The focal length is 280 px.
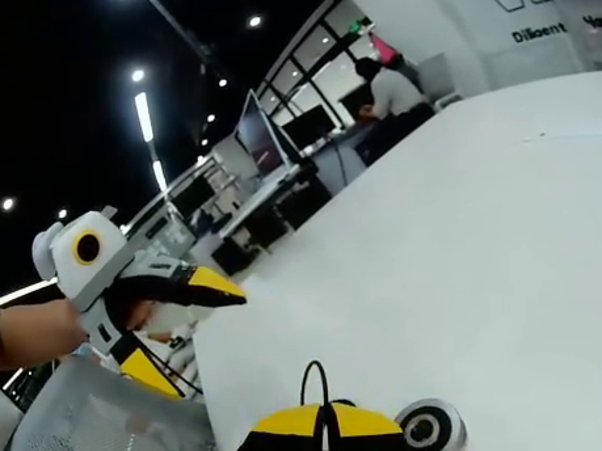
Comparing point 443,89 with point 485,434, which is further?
point 443,89

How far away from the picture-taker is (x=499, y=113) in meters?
0.502

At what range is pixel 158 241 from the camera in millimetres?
4236

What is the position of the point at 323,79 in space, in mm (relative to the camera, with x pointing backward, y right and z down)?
(-3624, 272, -2136)

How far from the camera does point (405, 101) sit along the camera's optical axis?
70.44 inches

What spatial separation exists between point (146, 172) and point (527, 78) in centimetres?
458.6

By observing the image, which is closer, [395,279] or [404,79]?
[395,279]

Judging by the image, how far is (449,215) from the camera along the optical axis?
11.67 inches

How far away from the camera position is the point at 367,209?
19.01 inches

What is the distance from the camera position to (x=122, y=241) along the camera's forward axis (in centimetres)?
21.9

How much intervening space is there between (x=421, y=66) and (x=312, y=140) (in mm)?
1193

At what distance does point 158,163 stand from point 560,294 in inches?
179.26

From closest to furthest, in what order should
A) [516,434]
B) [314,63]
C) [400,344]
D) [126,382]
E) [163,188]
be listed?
[516,434]
[400,344]
[126,382]
[314,63]
[163,188]

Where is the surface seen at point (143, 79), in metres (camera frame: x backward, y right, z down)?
(-2.167, -1.570, -1.510)

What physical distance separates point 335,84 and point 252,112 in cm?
335.4

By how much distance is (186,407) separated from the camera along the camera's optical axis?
0.885 feet

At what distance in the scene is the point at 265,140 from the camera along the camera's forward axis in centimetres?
74.5
